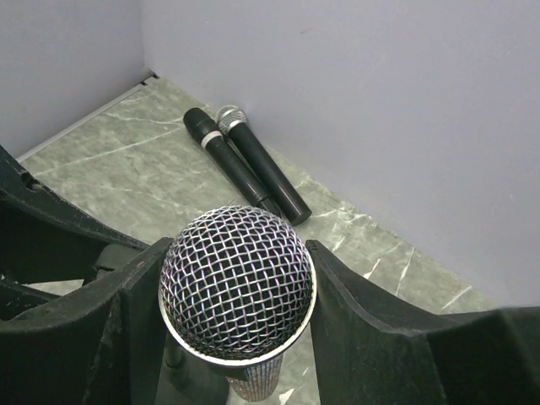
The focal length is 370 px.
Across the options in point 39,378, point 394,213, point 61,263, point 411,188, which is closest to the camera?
point 39,378

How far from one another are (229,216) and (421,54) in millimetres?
358

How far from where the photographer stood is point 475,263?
20.03 inches

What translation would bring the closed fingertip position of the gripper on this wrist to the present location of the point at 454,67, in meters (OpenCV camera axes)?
(0.198, -0.154, 0.227)

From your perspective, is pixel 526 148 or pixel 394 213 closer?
pixel 526 148

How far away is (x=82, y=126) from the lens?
1.933ft

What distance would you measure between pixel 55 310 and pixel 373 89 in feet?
1.435

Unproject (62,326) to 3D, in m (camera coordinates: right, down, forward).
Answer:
(-0.036, 0.021, 0.061)

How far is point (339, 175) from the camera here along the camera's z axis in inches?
22.18

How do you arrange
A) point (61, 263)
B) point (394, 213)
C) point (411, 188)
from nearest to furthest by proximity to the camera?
1. point (61, 263)
2. point (411, 188)
3. point (394, 213)

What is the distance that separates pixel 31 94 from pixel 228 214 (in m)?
0.573

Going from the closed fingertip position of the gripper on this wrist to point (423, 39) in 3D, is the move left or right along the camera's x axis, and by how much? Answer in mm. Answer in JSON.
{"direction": "right", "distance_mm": 168}

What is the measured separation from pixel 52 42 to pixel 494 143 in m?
0.597

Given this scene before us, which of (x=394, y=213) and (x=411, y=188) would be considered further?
(x=394, y=213)

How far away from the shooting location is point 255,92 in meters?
0.567

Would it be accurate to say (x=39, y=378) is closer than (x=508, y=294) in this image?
Yes

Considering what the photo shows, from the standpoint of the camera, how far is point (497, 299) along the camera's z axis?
0.520 meters

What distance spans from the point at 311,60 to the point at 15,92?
428 mm

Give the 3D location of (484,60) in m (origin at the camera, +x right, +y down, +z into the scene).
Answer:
(0.205, -0.136, 0.355)

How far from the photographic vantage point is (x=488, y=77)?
0.362 metres

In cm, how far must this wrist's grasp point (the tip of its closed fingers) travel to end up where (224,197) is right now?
41.0

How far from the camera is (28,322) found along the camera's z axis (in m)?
0.064

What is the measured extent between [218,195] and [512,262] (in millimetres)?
404

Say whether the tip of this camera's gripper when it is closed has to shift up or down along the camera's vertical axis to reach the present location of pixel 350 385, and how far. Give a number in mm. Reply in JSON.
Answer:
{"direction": "down", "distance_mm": 20}

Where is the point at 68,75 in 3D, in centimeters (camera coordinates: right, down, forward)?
(-32.5, -20.5, 57.2)

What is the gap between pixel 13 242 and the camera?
14.4cm

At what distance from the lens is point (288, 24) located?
0.462 metres
